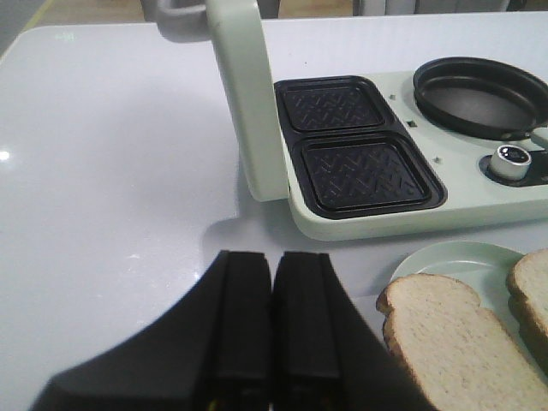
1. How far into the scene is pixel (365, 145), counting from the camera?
46.0 cm or so.
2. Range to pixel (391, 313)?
Approximately 34.0 cm.
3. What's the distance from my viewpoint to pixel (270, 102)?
28.3 cm or so.
